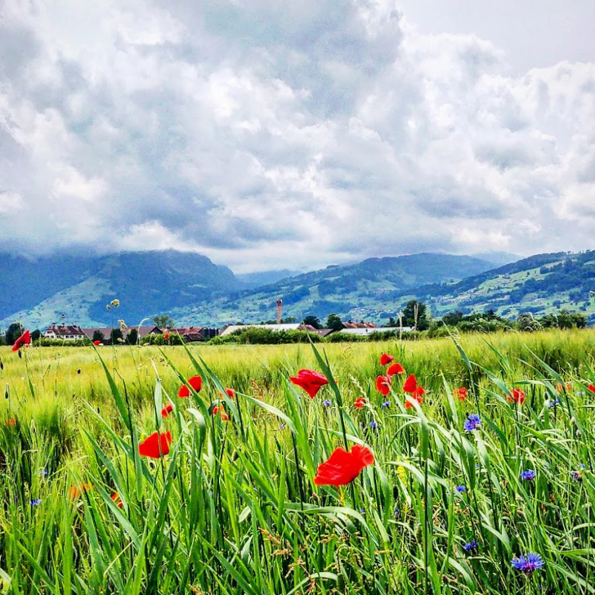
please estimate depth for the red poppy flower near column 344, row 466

79.4 cm

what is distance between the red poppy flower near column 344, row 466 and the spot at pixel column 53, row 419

38.8 cm

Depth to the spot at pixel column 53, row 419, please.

90.1 cm

